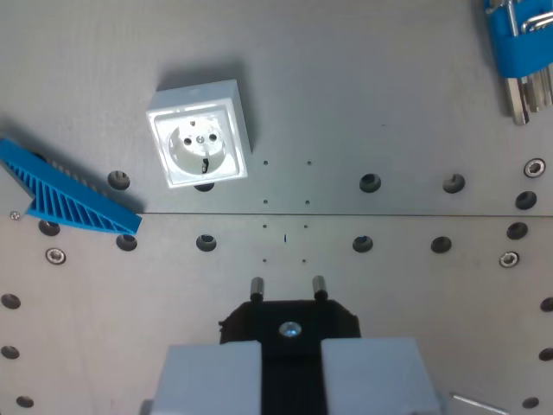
**Looking from the camera, how much further away is point (195, 245) than point (180, 92)?**
The gap is 80 millimeters.

**what's the real distance point (353, 40) to point (180, 92)**
Straight line: 132 millimeters.

**I want the one farther from the camera, point (22, 382) or point (85, 233).**
I'd go with point (22, 382).

**Estimate the camera's range to point (188, 286).**
About 493 millimeters from the camera.

**Tell me which of point (501, 281) and point (353, 40) sits nearer to the lens.**
Point (353, 40) is nearer the lens.

